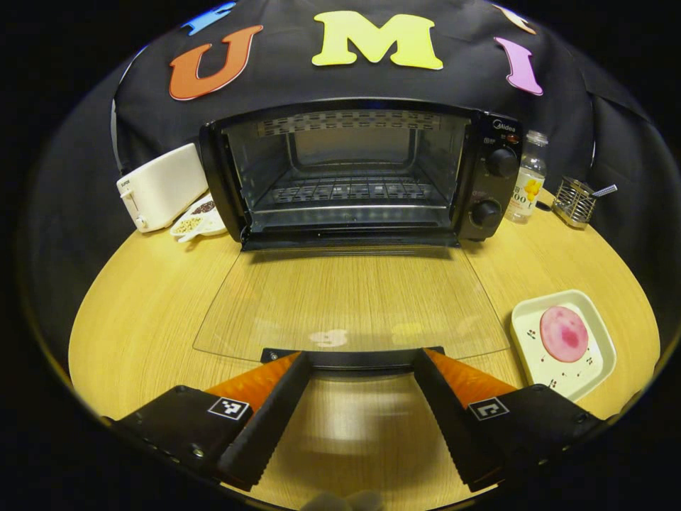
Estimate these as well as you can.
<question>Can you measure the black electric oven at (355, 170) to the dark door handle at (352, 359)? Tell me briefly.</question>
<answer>They're about 34.2 cm apart.</answer>
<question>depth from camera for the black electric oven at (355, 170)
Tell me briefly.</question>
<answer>Estimated at 37.5 cm.</answer>
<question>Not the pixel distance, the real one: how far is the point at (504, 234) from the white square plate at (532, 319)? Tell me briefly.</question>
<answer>Looks like 16.7 cm.</answer>
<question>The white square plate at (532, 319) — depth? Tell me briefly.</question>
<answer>14.9 cm.</answer>
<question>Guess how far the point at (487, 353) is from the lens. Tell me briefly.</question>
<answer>I'd estimate 14.2 cm.</answer>
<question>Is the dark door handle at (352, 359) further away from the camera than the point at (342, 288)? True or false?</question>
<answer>false</answer>
